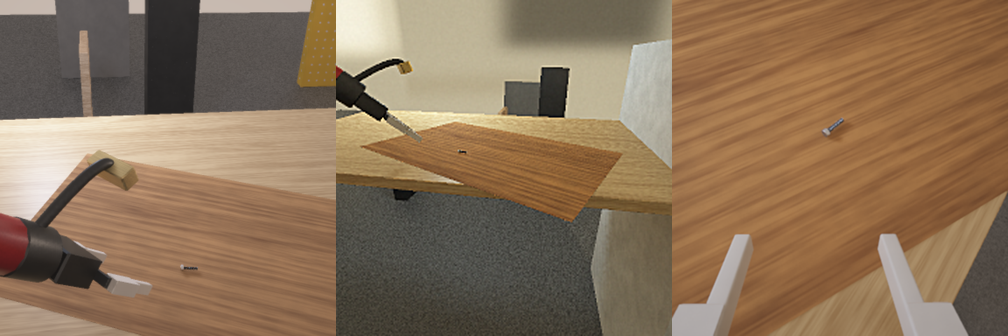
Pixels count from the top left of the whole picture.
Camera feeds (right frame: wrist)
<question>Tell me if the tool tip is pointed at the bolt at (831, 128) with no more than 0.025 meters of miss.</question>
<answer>no</answer>
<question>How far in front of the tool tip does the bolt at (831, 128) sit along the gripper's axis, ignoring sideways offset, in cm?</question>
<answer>12 centimeters along the approach axis.</answer>
